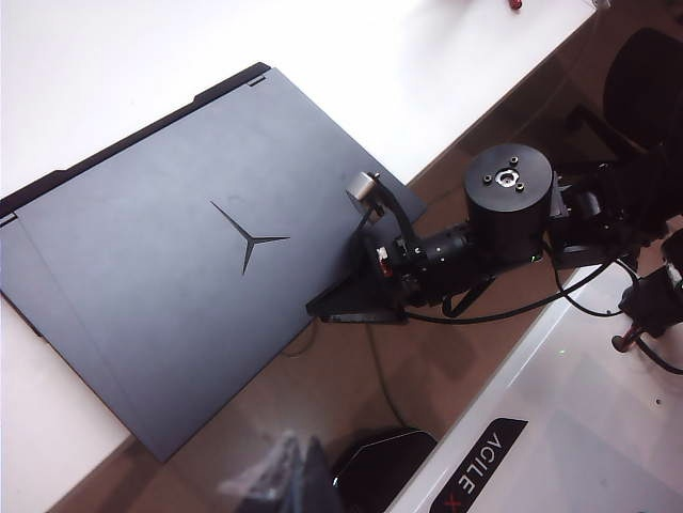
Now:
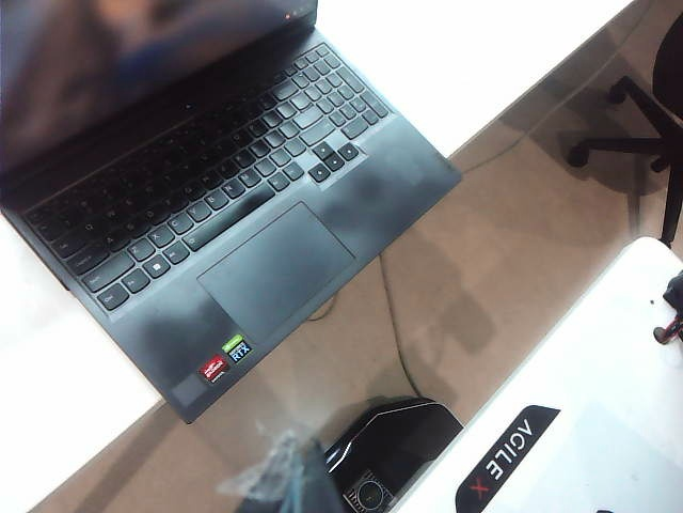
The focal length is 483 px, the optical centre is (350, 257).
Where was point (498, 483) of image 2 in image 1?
[471, 497]
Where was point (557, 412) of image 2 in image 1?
[524, 423]
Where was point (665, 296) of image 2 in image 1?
[620, 306]
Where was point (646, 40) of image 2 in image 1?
[597, 69]
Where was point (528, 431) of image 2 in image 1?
[498, 444]
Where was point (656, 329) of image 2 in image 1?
[615, 338]
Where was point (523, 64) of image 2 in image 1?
[471, 98]
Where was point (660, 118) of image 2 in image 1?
[615, 141]
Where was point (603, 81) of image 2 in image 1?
[559, 110]
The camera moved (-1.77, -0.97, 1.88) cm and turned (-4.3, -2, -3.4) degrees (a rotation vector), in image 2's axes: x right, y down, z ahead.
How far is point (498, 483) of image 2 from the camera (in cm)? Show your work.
Match in image 1: (471, 497)
Lens distortion: small
Without the rotation = (471, 497) rotated by (4.3, 2, 3.4) degrees = (472, 462)
Parallax in x = 472 - 498 = -26 px
Pixels from centre = 472 - 350 = 122 px
Depth = (focal length * move right - pixels from centre * move ahead) / parallax = (483 * (-1.77) - 122 * 1.88) / (-26) = (-854.91 - 229.36) / (-26) = -1084.27 / (-26) = 41.7 cm
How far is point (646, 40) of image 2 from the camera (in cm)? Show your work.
Match in image 1: (597, 69)
Lens distortion: small
Without the rotation = (597, 69) rotated by (4.3, 2, 3.4) degrees = (640, 38)
Parallax in x = 640 - 646 = -6 px, too small to triangulate
Estimated depth ~ 198.1 cm
